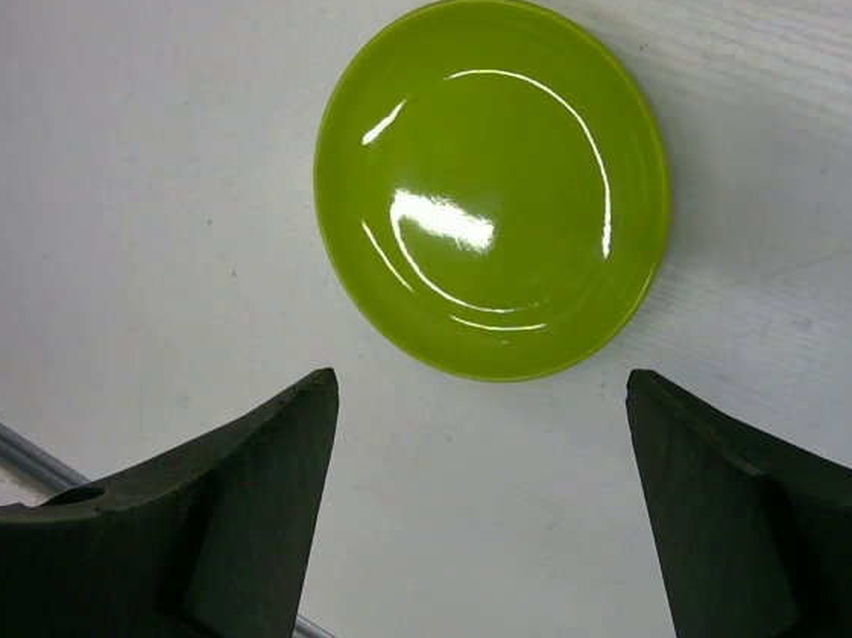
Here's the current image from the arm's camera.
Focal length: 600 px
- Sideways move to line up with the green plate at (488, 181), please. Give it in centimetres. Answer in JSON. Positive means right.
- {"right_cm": 0.3}
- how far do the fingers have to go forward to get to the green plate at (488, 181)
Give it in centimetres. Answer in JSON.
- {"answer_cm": 11.2}
